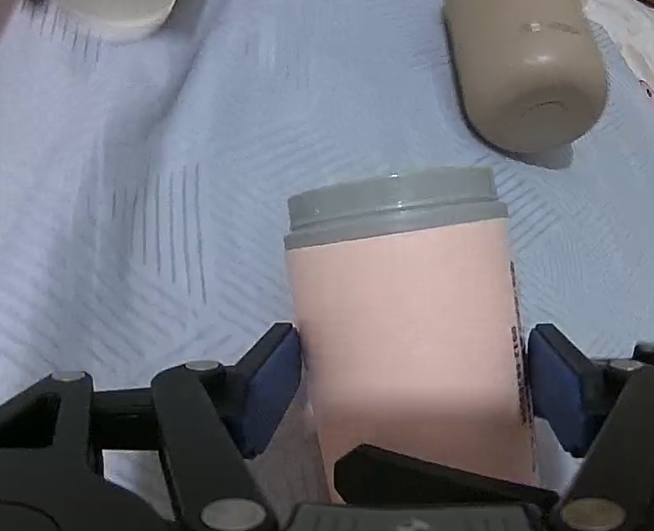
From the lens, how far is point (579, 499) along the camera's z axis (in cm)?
6.4

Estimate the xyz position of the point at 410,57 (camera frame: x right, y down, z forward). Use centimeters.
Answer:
(4.3, -10.8, 30.6)

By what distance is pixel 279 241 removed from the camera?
221 mm

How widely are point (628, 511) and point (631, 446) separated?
0.050ft

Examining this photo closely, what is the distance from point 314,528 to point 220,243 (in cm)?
15.3

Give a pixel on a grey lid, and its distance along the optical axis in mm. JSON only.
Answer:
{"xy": [399, 205], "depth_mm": 134}

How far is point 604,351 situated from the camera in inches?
11.19

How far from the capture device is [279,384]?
13.2 cm

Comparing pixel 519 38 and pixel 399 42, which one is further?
pixel 399 42

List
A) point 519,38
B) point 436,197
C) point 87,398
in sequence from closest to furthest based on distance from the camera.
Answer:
point 87,398 → point 436,197 → point 519,38

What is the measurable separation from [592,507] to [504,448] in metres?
0.078

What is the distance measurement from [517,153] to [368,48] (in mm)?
95

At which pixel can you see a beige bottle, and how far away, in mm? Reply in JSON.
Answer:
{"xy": [521, 42], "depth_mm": 257}

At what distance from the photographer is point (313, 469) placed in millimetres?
189

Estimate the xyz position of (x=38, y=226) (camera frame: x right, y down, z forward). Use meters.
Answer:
(-0.090, -0.010, 0.175)

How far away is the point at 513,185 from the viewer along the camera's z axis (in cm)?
30.1

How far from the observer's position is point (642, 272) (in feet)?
1.092

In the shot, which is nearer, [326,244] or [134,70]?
[326,244]

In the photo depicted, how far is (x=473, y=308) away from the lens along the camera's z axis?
0.134 m
